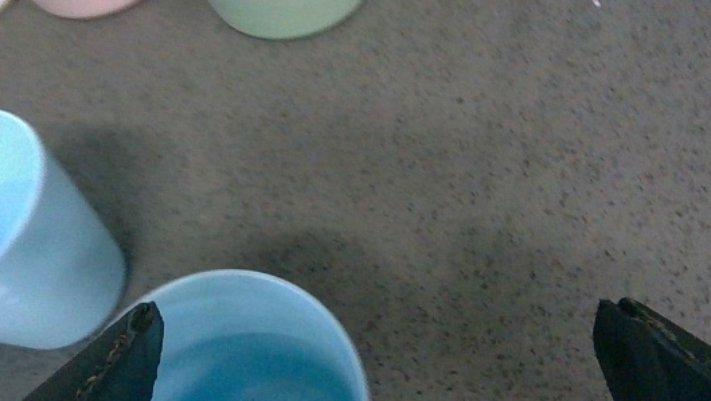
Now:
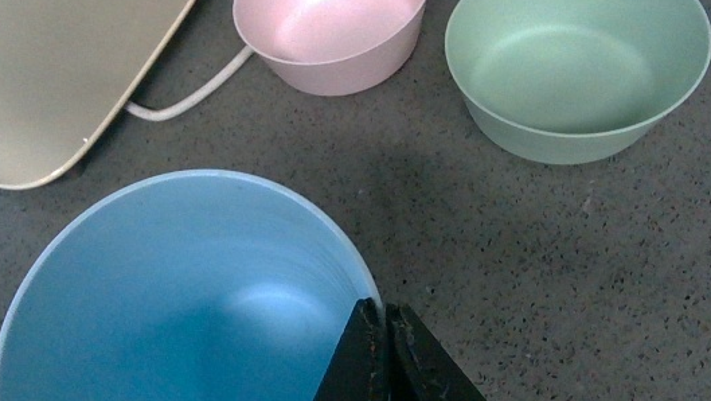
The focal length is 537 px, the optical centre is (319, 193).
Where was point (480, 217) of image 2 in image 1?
[228, 92]
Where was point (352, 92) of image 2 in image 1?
[110, 9]
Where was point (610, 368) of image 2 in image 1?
[339, 185]
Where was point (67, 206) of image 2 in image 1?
out of view
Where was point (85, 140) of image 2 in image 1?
out of view
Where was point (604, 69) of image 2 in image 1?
out of view
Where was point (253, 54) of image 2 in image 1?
out of view
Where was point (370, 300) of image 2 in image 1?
on the gripper
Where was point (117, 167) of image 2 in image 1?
out of view
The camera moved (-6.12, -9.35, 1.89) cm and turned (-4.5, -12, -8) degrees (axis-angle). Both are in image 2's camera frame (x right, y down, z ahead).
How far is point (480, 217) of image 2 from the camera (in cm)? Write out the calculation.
Same point in image 1: (228, 92)
Lens distortion: small
Without the rotation = (228, 92) rotated by (4.5, 12, 8) degrees = (358, 45)
Disparity in y = 45 − 217 = -172 px
Pixels from centre = 45 − 193 = -148 px
Depth = (focal length × move down − pixels from centre × move ahead) / disparity = (537 × (-9.35) − (-148) × 1.89) / (-172) = (-5020.95 − (-279.72)) / (-172) = -4741.23 / (-172) = 27.6 cm
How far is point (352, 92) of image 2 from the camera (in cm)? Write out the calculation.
Same point in image 1: (110, 9)
Lens distortion: small
Without the rotation = (110, 9) rotated by (4.5, 12, 8) degrees = (256, -48)
Disparity in y = -48 − 92 = -140 px
Pixels from centre = -48 − 193 = -241 px
Depth = (focal length × move down − pixels from centre × move ahead) / disparity = (537 × (-9.35) − (-241) × 1.89) / (-140) = (-5020.95 − (-455.49)) / (-140) = -4565.46 / (-140) = 32.6 cm
